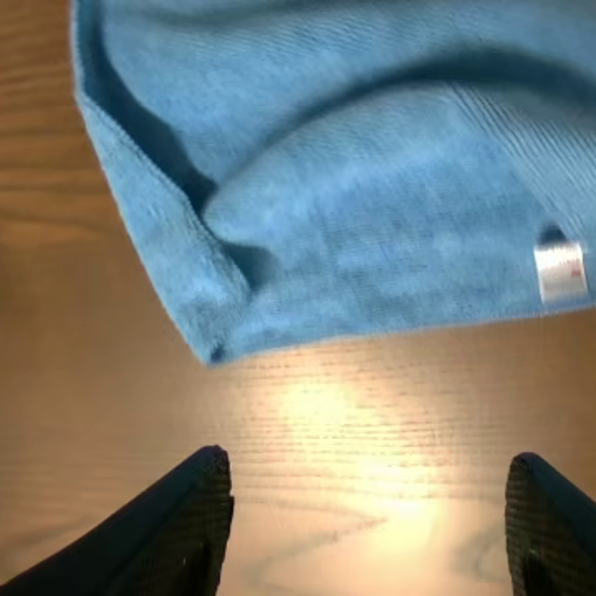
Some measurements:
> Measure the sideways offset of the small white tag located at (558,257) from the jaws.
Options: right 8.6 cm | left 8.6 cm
right 8.6 cm
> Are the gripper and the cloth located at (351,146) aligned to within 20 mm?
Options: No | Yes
No
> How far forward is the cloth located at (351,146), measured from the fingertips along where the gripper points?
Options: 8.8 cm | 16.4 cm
16.4 cm
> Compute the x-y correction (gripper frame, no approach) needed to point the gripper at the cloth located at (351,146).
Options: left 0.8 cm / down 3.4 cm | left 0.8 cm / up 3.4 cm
left 0.8 cm / up 3.4 cm
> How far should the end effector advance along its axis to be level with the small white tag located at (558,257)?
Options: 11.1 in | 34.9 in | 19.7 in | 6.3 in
6.3 in
